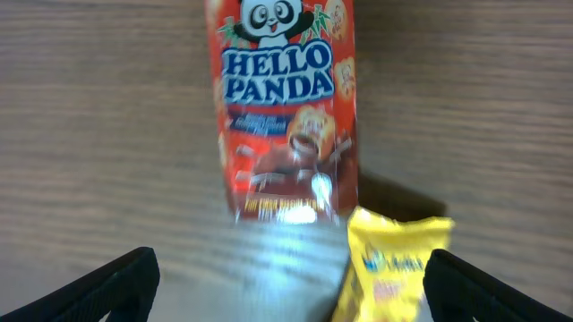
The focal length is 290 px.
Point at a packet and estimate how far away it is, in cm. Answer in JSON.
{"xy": [281, 40], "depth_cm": 12.4}
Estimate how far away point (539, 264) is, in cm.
18.0
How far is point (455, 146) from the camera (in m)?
0.174
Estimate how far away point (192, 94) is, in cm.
18.7
